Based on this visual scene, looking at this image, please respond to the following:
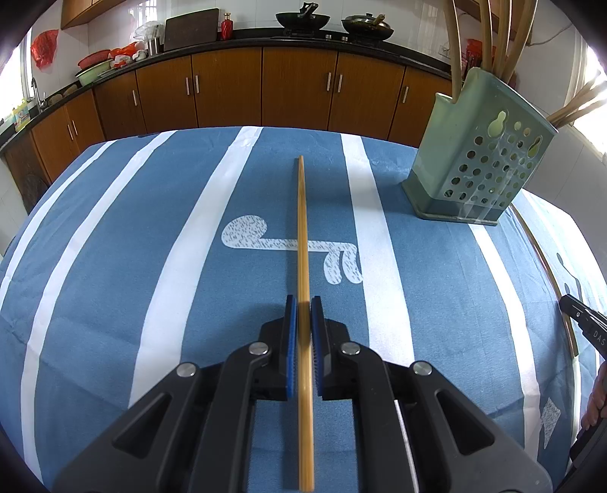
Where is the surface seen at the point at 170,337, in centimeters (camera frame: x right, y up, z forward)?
(-7.3, -5.0, 10.7)

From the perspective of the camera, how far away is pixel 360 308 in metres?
0.130

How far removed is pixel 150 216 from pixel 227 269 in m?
0.090

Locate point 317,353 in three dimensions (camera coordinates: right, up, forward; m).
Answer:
(0.005, -0.037, 0.075)

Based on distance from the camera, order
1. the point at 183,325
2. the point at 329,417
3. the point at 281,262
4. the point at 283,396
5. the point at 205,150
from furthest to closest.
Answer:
the point at 205,150
the point at 281,262
the point at 183,325
the point at 329,417
the point at 283,396

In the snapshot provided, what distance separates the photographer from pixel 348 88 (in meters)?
0.986

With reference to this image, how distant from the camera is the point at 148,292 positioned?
0.121 meters

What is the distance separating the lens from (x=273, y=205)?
17.9 cm

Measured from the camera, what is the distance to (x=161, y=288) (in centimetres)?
12.4

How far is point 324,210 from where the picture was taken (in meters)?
0.180

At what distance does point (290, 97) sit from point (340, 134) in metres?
0.986

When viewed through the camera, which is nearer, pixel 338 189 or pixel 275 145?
pixel 338 189

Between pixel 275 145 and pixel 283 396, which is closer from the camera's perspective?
pixel 283 396

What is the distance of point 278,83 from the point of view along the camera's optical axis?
37.82 inches

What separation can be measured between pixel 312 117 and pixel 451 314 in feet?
4.098

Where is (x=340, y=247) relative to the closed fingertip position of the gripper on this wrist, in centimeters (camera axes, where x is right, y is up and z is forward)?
(2.6, 3.5, 2.7)

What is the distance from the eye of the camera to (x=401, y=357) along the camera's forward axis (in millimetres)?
111

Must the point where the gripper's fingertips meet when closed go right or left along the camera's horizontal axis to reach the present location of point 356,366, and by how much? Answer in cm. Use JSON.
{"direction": "right", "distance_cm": 1.7}

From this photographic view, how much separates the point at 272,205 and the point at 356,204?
2.73 inches

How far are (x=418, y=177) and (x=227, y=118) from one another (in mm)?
1232

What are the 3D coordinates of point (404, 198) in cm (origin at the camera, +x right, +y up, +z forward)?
(9.6, 4.6, 20.3)

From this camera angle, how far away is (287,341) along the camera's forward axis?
7.9 centimetres

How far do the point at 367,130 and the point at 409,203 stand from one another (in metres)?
1.196

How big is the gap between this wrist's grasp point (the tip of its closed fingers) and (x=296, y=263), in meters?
0.030

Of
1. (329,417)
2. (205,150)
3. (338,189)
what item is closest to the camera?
(329,417)

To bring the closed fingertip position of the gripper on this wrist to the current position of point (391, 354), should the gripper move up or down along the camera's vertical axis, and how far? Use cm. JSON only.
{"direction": "down", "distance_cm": 2.4}

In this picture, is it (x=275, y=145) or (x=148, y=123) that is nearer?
(x=275, y=145)
